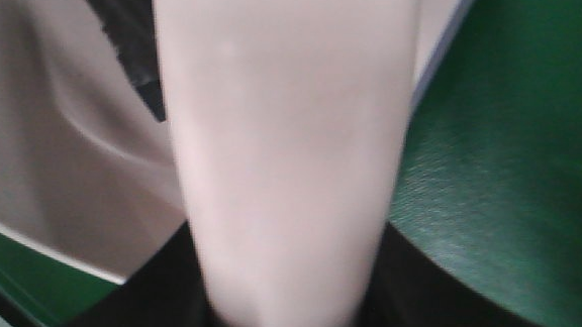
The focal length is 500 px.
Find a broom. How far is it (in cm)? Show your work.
Pixel: (288, 96)
Edges: (166, 105), (409, 105)
Span in the image = 409 - 166 = 243 px
Actual span ≈ 4.0 cm
Depth = focal length * actual span / span in the image = 500 * 4.0 / 243 = 8.2 cm
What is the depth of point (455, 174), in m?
0.19
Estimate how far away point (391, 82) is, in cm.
7.9
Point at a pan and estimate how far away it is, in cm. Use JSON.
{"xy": [15, 66], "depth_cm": 17.4}
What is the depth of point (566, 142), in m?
0.17
